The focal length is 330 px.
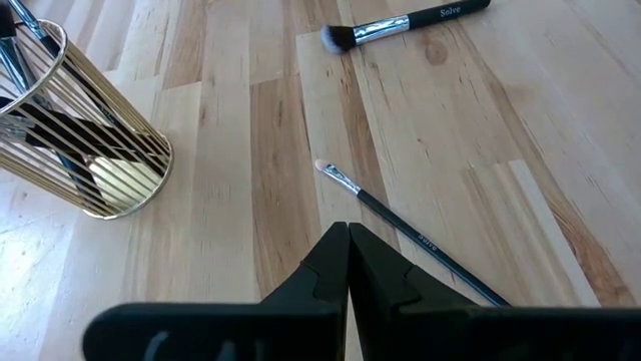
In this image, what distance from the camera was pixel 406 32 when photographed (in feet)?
0.887

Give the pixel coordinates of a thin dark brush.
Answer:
(401, 226)

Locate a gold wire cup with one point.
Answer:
(81,141)

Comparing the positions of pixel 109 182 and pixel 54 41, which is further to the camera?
pixel 109 182

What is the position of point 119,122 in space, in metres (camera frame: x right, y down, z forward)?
(-0.131, -0.039, 0.207)

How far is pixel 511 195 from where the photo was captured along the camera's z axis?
18.8 centimetres

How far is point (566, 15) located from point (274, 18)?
0.245 m

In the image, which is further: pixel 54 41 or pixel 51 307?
pixel 51 307

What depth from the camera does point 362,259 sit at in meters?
0.082

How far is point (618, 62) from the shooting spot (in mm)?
220

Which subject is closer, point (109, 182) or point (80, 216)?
point (109, 182)

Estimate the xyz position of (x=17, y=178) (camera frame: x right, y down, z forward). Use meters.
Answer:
(-0.249, -0.004, 0.263)

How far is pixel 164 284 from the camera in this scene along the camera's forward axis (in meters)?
0.197

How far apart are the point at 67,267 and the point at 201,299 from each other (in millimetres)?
104

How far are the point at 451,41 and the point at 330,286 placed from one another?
0.838 feet

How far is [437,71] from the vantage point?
244 millimetres

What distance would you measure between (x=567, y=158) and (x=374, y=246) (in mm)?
174

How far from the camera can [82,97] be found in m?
0.187

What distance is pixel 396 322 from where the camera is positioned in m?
0.061
